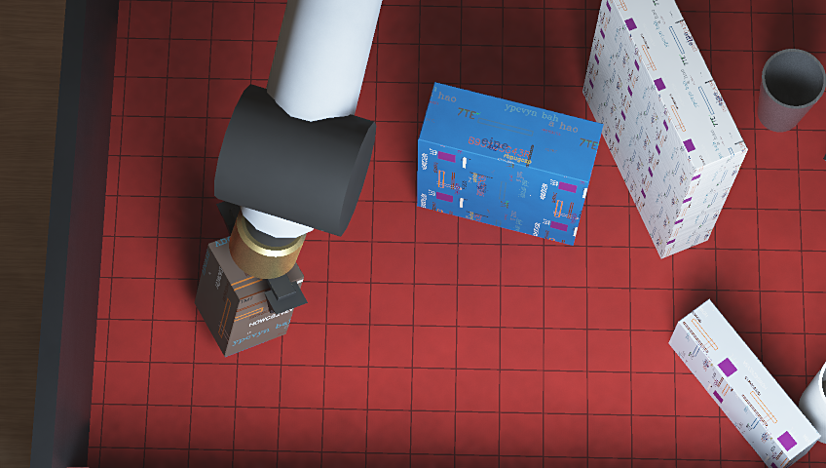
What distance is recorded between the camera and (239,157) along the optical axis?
1.890m

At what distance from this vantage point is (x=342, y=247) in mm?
2237

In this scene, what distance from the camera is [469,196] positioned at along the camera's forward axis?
2.177 metres

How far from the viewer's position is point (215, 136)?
2.274 m

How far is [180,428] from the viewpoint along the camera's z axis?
2.176 metres

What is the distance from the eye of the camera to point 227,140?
6.198 feet

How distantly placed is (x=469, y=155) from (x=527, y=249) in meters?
0.208

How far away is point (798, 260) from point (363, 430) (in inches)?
19.35

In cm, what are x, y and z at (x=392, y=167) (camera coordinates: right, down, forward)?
(-2.2, -7.1, 226.4)

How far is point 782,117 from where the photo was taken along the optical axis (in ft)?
7.288

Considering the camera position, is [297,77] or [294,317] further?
[294,317]

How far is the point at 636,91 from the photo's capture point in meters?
2.066

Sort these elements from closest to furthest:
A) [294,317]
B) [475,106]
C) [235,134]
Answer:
[235,134], [475,106], [294,317]

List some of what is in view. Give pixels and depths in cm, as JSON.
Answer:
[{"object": "cup", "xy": [789, 89], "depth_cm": 227.5}]

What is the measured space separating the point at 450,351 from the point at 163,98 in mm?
417

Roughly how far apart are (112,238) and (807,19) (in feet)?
2.592

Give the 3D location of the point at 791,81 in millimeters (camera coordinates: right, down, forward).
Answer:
(403, -162, 2260)

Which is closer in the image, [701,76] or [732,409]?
[701,76]
